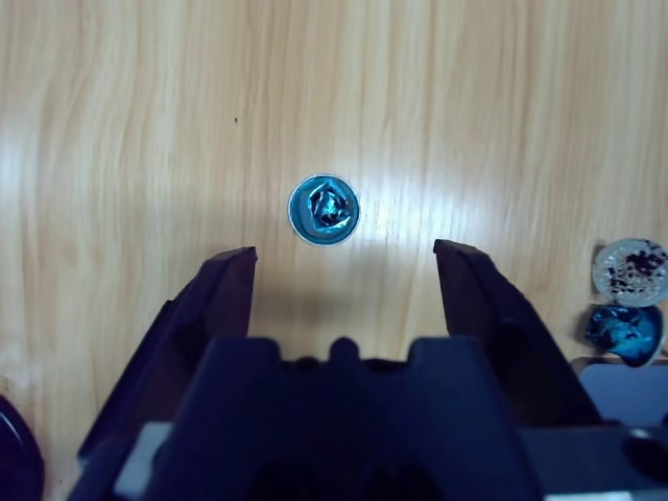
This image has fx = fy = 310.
Need depth of the spot at (281, 40) from the camera.
Answer: 149 millimetres
Need depth of the spot at (364, 260) from the camera.
Answer: 165 millimetres
Need depth of the spot at (136, 34) from the camera.
Answer: 143 millimetres
Need depth of the spot at (117, 291) from the camera.
Answer: 155 millimetres
Need depth of the spot at (161, 141) from the camera.
Answer: 149 millimetres
